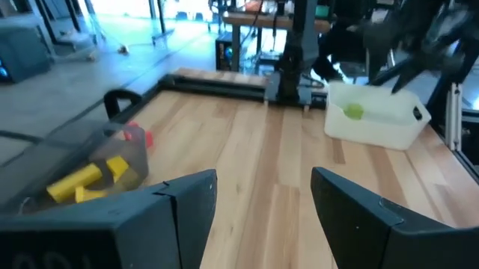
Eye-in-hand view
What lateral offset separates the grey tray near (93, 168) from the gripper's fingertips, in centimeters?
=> My estimate is 26.5 centimeters left.
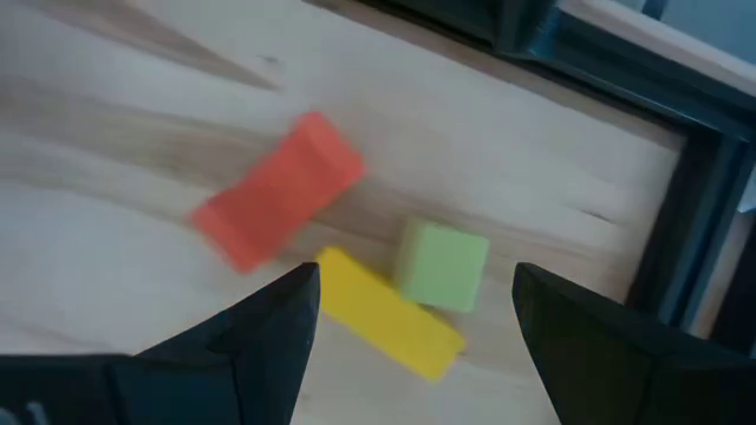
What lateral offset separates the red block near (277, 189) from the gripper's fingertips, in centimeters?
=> My estimate is 5.0 centimeters left.
